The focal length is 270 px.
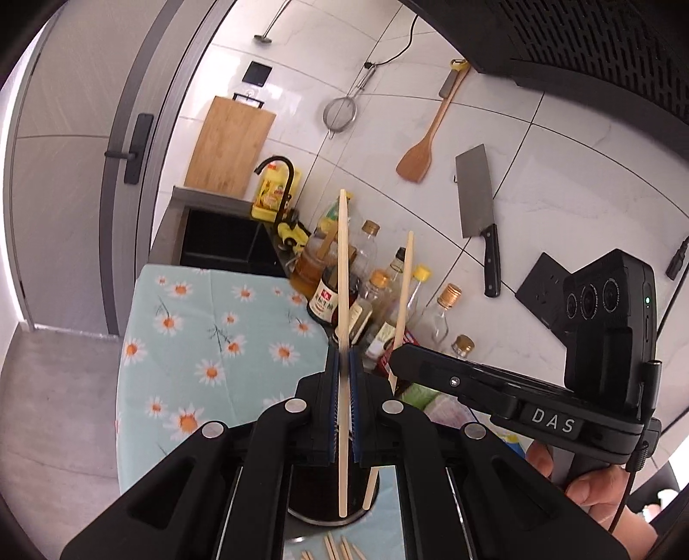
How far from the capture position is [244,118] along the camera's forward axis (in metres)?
0.773

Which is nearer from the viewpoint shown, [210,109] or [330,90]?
[210,109]

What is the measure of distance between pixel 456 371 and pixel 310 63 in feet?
3.596

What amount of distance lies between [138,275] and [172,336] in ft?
2.831

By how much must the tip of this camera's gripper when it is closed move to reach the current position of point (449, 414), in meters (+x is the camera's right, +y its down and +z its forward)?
(0.162, 0.162, 0.229)

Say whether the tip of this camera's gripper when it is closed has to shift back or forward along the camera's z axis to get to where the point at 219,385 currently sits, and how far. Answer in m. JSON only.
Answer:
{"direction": "forward", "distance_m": 0.237}

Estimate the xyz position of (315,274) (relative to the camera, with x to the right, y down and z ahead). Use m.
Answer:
(-0.076, -0.034, 0.660)

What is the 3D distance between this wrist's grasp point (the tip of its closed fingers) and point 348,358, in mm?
15

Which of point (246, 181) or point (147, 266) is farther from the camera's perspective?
point (246, 181)

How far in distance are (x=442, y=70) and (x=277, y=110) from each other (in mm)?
611

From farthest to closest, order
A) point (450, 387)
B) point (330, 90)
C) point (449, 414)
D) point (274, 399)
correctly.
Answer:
1. point (330, 90)
2. point (274, 399)
3. point (449, 414)
4. point (450, 387)

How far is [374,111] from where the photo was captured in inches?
28.55

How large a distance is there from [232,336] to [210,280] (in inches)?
7.05

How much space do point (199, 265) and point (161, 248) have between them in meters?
0.317

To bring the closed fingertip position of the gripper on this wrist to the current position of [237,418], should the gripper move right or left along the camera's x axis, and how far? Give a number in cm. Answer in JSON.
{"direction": "left", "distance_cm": 16.0}

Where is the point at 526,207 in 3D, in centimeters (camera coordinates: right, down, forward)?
(30.7, -13.7, 36.2)

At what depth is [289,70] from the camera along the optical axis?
725 mm

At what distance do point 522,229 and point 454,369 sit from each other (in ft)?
1.207

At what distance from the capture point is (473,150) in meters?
0.432

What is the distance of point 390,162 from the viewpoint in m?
0.651

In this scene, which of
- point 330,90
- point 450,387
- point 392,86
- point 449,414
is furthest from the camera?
point 330,90

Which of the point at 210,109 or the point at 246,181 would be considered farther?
the point at 246,181

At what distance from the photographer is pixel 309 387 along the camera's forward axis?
9.3cm

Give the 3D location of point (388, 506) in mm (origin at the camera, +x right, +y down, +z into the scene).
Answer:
(63, 330, 298)

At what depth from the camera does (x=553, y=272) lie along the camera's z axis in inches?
12.59

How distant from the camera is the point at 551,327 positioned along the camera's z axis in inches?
12.37

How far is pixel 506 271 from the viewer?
393 millimetres
